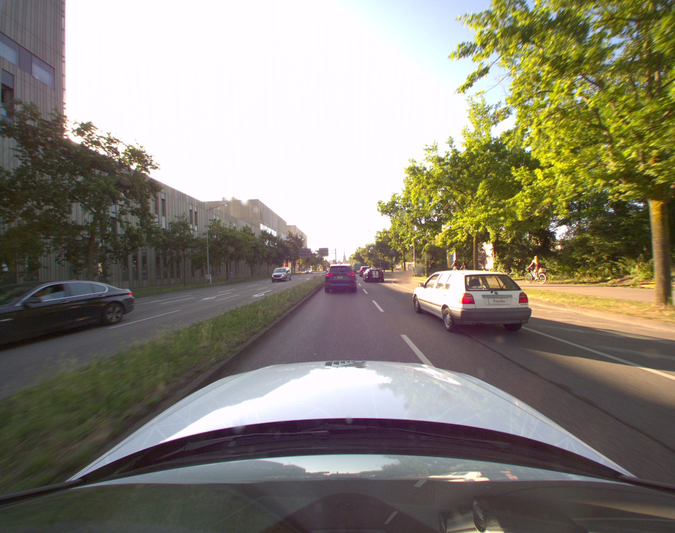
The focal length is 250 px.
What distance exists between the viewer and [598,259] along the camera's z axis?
1473 cm

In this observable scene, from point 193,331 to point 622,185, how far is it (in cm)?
1169

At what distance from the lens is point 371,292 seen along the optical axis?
15.1 metres

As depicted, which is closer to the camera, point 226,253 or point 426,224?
point 426,224

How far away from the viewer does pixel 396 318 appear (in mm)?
7510

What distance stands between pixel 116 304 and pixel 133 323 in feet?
2.98

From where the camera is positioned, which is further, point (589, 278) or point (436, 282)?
point (589, 278)

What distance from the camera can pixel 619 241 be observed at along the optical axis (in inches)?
534

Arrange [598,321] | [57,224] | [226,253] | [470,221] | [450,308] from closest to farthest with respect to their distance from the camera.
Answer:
[450,308] → [598,321] → [470,221] → [57,224] → [226,253]

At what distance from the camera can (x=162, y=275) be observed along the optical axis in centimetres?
3325

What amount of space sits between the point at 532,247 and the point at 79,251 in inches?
1427

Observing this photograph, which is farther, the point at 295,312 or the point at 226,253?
the point at 226,253

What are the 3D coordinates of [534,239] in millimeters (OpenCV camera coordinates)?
(17231, -2287, 22672)

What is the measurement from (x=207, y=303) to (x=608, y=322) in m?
14.5

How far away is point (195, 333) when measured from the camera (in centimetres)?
483

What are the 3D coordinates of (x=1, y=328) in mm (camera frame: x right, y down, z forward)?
(-7167, 1326, 5319)

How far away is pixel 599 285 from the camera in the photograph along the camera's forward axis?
13.2 meters

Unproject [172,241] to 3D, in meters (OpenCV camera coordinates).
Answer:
(-17.32, -2.39, 25.83)

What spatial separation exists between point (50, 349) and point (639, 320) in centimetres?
1341

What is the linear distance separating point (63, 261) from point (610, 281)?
35.7 m

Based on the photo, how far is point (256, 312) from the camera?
24.6ft

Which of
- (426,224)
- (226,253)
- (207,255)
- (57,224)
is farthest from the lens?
(226,253)

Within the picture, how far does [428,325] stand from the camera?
646cm
